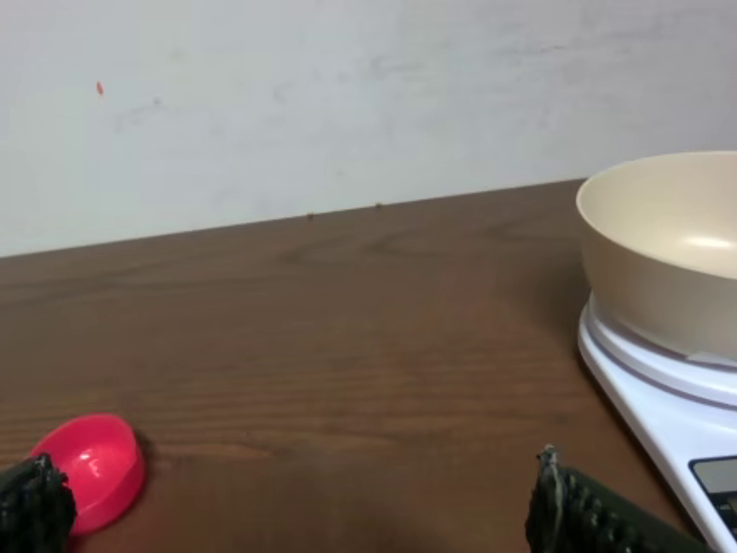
(1) Cropping away the half of the image without the bowl at x=707, y=223, which half would be kept, right or left?
a) right b) left
Solution: a)
(2) Which direction, left or right, would you tug the white scale at x=732, y=428 to get it nearer the middle of the image?
a) right b) left
Solution: b)
(3) If this photo were rotated 360 degrees, which side would the bowl at x=707, y=223 be on, right or left?
a) right b) left
Solution: a)
